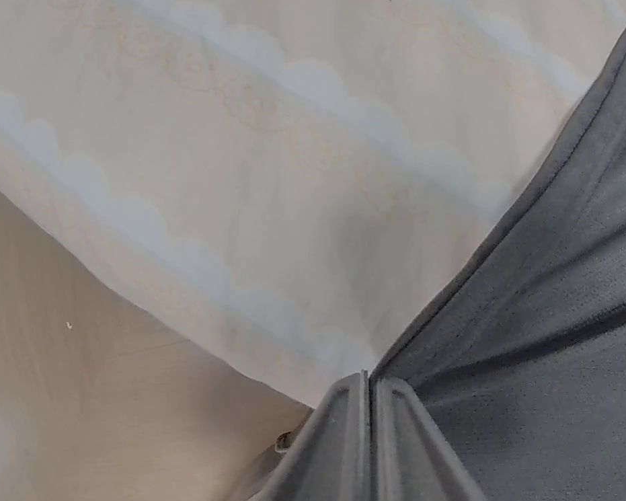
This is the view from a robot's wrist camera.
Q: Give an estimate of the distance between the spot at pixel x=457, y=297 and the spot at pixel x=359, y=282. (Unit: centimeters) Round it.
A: around 3 centimeters
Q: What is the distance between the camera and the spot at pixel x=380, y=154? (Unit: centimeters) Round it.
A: around 12 centimeters
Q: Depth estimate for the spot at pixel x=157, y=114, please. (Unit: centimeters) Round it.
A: around 12 centimeters
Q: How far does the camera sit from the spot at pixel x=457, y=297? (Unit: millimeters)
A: around 113 millimeters
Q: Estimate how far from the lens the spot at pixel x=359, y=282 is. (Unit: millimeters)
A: around 118 millimeters
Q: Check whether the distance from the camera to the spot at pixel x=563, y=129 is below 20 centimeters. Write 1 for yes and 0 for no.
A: 1
